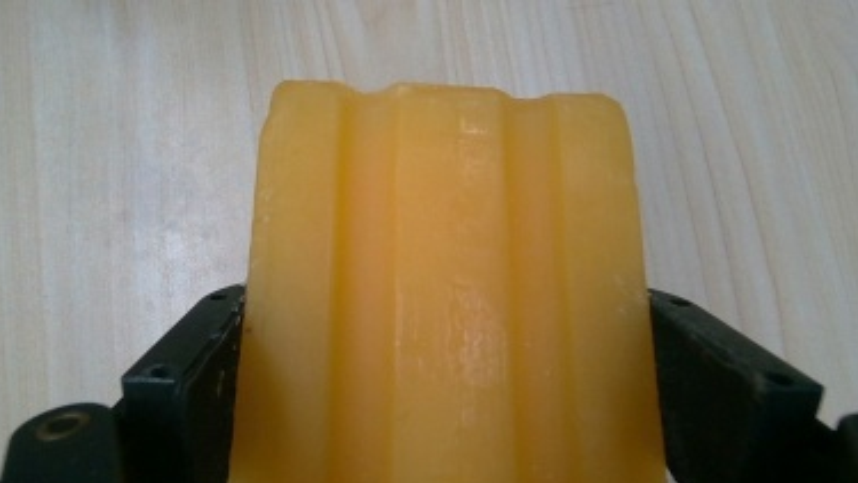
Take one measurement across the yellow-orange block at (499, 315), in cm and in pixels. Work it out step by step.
Physical size ≈ 6.5 cm
Edges: (248, 315), (646, 315)
Apparent size = 646 − 248 = 398 px
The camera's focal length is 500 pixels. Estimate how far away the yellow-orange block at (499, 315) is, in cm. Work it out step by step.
Depth = focal length × physical size ÷ apparent size = 500 × 6.5 ÷ 398 = 8.2 cm
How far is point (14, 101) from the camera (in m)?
0.19
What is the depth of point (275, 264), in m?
0.08
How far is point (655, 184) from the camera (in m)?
0.19
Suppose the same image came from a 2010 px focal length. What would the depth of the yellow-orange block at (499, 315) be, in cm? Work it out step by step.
Depth = focal length × physical size ÷ apparent size = 2010 × 6.5 ÷ 398 = 32.8 cm
